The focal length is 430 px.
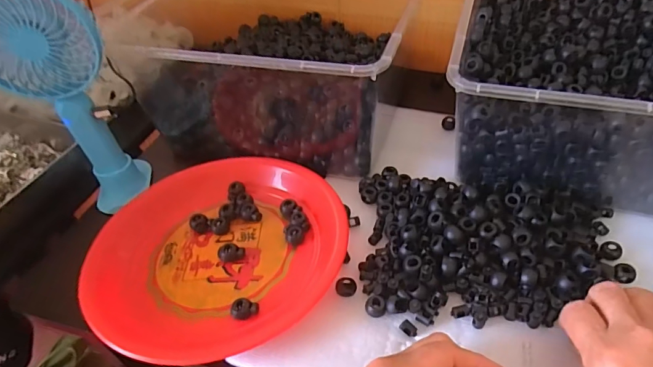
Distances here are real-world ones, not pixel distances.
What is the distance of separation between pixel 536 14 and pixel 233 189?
1.283 ft

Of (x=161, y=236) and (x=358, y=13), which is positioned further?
(x=358, y=13)

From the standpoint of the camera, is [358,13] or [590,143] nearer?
[590,143]

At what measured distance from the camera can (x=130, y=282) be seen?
39.7 centimetres

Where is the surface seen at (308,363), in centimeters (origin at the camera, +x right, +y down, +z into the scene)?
(-1.3, 13.9, 32.1)

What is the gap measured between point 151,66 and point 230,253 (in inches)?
13.73

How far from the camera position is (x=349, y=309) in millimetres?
350

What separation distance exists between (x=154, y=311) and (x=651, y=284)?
421 mm

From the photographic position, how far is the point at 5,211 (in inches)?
16.88

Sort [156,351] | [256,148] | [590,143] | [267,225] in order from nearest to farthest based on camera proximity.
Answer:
1. [156,351]
2. [590,143]
3. [267,225]
4. [256,148]

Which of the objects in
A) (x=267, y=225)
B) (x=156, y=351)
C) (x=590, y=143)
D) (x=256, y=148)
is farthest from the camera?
(x=256, y=148)

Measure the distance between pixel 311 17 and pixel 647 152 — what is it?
44.8cm

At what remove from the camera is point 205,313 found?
0.359 metres

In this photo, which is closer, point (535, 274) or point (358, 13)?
point (535, 274)

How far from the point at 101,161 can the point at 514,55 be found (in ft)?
1.457

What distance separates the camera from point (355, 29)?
0.633 metres

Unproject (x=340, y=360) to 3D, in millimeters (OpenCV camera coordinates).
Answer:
(11, 137, 322)

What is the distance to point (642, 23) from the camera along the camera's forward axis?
447 millimetres

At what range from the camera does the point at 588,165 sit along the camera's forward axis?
1.224 ft

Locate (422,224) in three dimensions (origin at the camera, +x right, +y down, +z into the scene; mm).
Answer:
(89, 38, 388)

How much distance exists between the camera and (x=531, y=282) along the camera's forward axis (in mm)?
339

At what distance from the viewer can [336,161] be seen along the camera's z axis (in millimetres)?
462

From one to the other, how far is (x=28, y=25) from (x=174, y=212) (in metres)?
0.192
